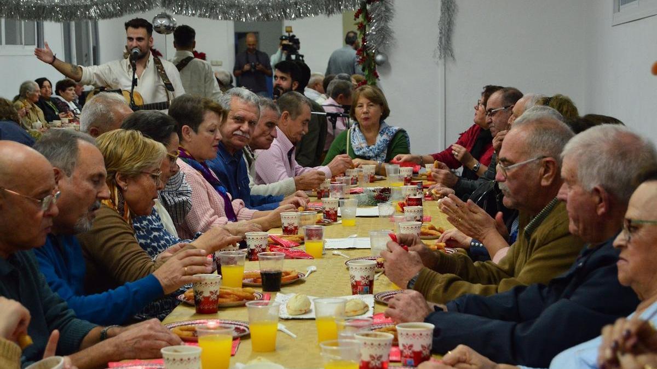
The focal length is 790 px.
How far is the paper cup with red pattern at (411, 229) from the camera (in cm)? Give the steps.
Endpoints: (398, 226), (421, 229)
Physical span ≈ 9.4 cm
Span in the image = √((421 − 398)² + (229 − 226)²) = 23 px
Depth = focal length × physical span / span in the image = 790 × 9.4 / 23 = 322.9 cm
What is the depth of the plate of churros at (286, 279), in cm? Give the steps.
Endpoints: (243, 279), (304, 278)
Physical span ≈ 21.1 cm
Span in the image = √((304 − 243)² + (279 − 278)²) = 61 px
Depth = focal length × physical span / span in the image = 790 × 21.1 / 61 = 273.3 cm
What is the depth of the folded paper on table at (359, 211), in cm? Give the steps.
Endpoints: (338, 212), (378, 211)
Physical span ≈ 22.6 cm
Span in the image = √((378 − 338)² + (212 − 211)²) = 40 px
Depth = focal length × physical span / span in the image = 790 × 22.6 / 40 = 446.4 cm
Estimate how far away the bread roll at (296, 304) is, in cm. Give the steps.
Endpoints: (286, 304), (311, 304)
Physical span ≈ 7.1 cm
Span in the image = 311 − 286 = 25 px
Depth = focal length × physical span / span in the image = 790 × 7.1 / 25 = 224.4 cm
